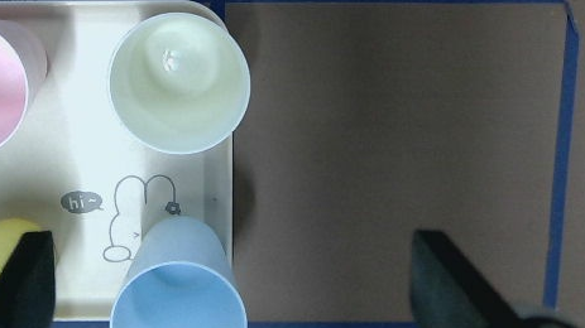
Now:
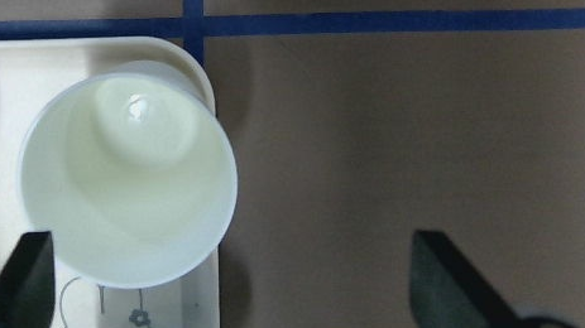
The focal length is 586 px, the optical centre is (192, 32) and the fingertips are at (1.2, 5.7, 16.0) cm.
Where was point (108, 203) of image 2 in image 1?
[157, 111]
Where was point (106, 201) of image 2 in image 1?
[156, 109]
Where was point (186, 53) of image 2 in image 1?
[212, 12]
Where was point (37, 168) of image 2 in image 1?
[116, 80]
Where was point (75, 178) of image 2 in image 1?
[137, 94]
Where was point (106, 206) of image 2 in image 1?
[156, 112]
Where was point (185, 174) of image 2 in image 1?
[210, 99]
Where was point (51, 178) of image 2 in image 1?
[124, 89]
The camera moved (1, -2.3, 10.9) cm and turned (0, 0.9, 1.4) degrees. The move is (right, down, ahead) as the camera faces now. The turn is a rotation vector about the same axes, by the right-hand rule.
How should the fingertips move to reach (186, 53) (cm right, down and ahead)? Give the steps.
Match in image 1: (212, 12)
Lens distortion: small
Corrected for the turn = (212, 12) rotated by (0, -0.9, -1.4) degrees = (202, 12)
Shift in y = 12 - 53 = -41 px
Pixels from centre = 12 - 32 = -20 px
Depth = (focal length * move down - pixels from centre * move ahead) / shift = (586 * (-2.3) - (-20) * 10.9) / (-41) = (-1347.8 - (-218)) / (-41) = -1129.8 / (-41) = 27.6 cm
Right of the camera = (x - centre x) * depth / focal length = (186 - 192) * 27.6 / 586 = -0.3 cm
Down from the camera = (y - centre y) * depth / focal length = (53 - 32) * 27.6 / 586 = 1.0 cm
From the fingertips = (right, down, depth) - fingertips = (-0.3, 1.0, 27.6) - (1.2, 5.7, 16.0) = (-1.5, -4.7, 11.6) cm
Is that point where the fingertips would close? no
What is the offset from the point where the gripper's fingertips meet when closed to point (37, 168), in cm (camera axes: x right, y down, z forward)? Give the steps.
Match in image 1: (116, 80)
Lens distortion: small
Corrected for the turn = (116, 80) rotated by (0, -0.9, -1.4) degrees = (108, 82)
Shift in y = 82 - 168 = -86 px
Pixels from centre = 82 - 32 = 50 px
Depth = (focal length * move down - pixels from centre * move ahead) / shift = (586 * (-2.3) - 50 * 10.9) / (-86) = (-1347.8 - 545) / (-86) = -1892.8 / (-86) = 22.0 cm
Right of the camera = (x - centre x) * depth / focal length = (37 - 192) * 22.0 / 586 = -5.8 cm
Down from the camera = (y - centre y) * depth / focal length = (168 - 32) * 22.0 / 586 = 5.1 cm
From the fingertips = (right, down, depth) - fingertips = (-5.8, 5.1, 22.0) - (1.2, 5.7, 16.0) = (-7.0, -0.6, 6.0) cm
Is that point where the fingertips would close? no
